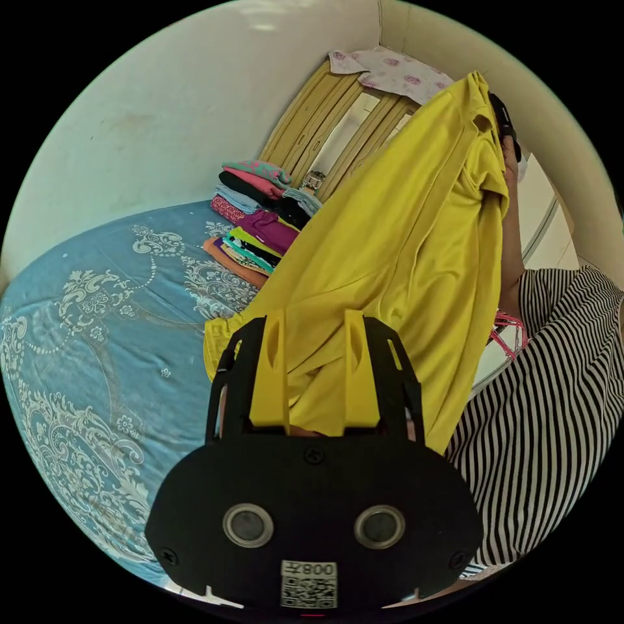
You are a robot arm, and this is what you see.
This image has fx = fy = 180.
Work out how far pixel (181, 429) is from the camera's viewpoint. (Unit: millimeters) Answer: 304
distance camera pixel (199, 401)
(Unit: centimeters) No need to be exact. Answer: 38
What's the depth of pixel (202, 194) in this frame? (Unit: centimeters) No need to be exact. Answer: 109
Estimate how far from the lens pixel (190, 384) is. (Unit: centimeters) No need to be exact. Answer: 39
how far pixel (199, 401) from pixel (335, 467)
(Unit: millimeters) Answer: 472
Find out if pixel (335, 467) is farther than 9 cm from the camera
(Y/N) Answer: N
